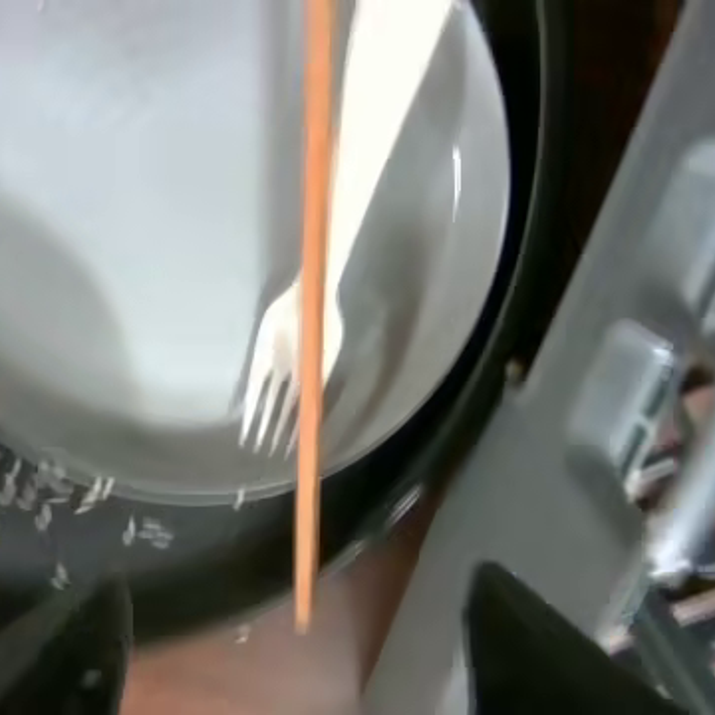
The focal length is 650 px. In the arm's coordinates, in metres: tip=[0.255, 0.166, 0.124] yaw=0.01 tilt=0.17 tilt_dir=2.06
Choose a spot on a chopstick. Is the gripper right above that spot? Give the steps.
Chopstick: pixel (312, 298)
Going straight down, the gripper lands at: (315, 374)
Error right in the picture ≈ -0.001 m
Error up in the picture ≈ 0.024 m
Picture right, in the arm's axes = (cos(yaw), sin(yaw)) = (cos(0.01), sin(0.01)) = (1.000, 0.010)
Picture up, in the arm's axes = (-sin(yaw), cos(yaw)) = (-0.010, 1.000)
Move = error right × picture right + error up × picture up = -0.001 × (1.000, 0.010) + 0.024 × (-0.010, 1.000) = (-0.001, 0.024) m
Target = tip + move = (0.255, 0.166) + (-0.001, 0.024) = (0.254, 0.190) m
Length of the move = √((-0.001)² + 0.024²) = 0.024 m
Lined up (within 0.02 m)? 0.024 ≥ 0.02, so no
